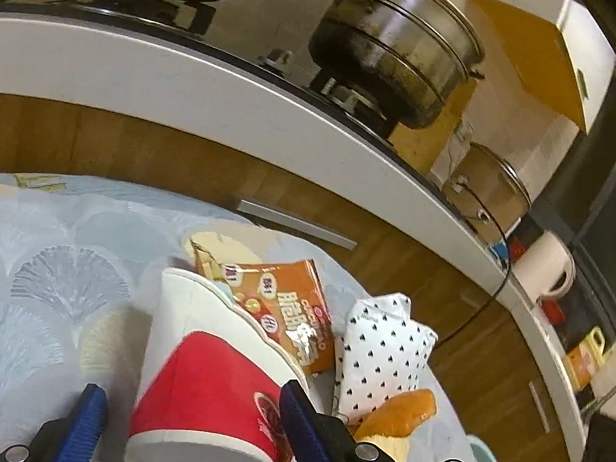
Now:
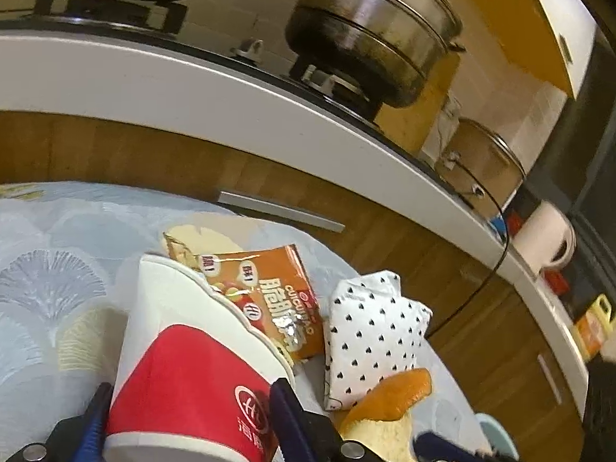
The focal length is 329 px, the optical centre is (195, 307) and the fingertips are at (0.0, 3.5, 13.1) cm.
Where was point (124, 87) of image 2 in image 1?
[154, 85]
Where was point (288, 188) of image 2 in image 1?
[306, 202]
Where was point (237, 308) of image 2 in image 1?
[256, 320]
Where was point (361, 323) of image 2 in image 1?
[373, 343]
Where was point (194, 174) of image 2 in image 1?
[215, 180]
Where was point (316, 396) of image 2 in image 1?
[325, 409]
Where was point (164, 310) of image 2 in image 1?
[187, 318]
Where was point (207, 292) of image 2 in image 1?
[228, 306]
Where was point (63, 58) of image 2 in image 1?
[95, 49]
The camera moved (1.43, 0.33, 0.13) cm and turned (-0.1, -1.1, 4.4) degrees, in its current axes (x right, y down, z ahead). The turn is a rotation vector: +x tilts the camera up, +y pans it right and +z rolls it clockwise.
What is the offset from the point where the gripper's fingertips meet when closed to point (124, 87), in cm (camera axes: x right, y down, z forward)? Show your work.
In image 1: (154, 85)
Lens distortion: too large to triangulate
Depth by eye ~ 16.7 cm
Right of the camera ~ -4.4 cm
Down from the camera ~ -13.6 cm
Offset = (right, down, depth) - fingertips = (-4.4, -13.6, 16.7) - (0.0, 3.5, 13.1) = (-4.4, -17.1, 3.6) cm
Would the fingertips close on that exact spot? no
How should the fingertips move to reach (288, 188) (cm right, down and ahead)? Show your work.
In image 1: (306, 202)
Lens distortion: small
Corrected for the turn = (306, 202) rotated by (0.1, 1.1, -4.4) degrees = (305, 192)
Shift in x = 305 - 288 = 17 px
Pixels from centre = 305 - 195 = 110 px
Depth = (focal length * move right - pixels from centre * move ahead) / shift = (329 * 1.43 - 110 * 0.13) / 17 = (470.47 - 14.3) / 17 = 456.17 / 17 = 26.8 cm
Right of the camera ~ 8.2 cm
Down from the camera ~ -10.5 cm
Offset = (right, down, depth) - fingertips = (8.2, -10.5, 26.8) - (0.0, 3.5, 13.1) = (8.2, -14.0, 13.7) cm
Would the fingertips close on that exact spot? no
